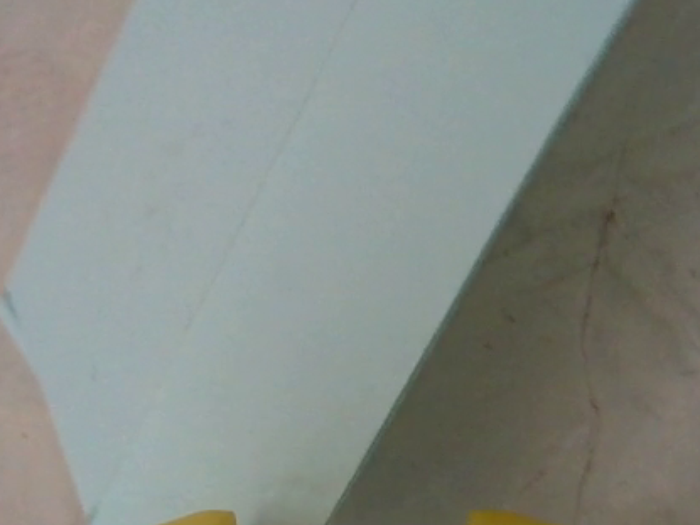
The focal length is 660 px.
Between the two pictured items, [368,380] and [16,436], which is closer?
[368,380]

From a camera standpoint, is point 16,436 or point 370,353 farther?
point 16,436

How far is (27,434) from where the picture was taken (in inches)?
9.79

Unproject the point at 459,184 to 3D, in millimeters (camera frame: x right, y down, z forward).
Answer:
(15, -11, 93)

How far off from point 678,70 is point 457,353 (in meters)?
0.069

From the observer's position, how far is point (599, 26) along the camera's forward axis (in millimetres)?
83

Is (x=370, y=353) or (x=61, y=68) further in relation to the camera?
(x=61, y=68)

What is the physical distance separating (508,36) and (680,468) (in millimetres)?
75

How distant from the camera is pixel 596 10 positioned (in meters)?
0.084

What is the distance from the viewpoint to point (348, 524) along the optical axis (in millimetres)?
147

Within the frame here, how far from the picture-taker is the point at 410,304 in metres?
0.093

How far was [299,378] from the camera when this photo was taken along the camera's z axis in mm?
105

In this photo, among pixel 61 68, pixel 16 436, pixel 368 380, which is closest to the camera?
pixel 368 380

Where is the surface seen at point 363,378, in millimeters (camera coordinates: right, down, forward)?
(2, 17, 95)

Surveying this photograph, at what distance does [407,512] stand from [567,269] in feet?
0.199

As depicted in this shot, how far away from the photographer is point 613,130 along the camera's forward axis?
0.431 ft

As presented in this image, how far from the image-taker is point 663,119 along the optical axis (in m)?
0.126

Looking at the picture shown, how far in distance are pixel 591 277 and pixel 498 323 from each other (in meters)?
0.021

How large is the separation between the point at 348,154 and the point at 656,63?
0.214 ft

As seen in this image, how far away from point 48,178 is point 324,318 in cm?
23.1

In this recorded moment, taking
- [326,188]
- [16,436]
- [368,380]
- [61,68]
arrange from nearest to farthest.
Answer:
[368,380], [326,188], [16,436], [61,68]

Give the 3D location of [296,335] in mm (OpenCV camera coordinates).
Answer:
(-9, 12, 109)

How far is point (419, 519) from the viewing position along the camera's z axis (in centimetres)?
13.6
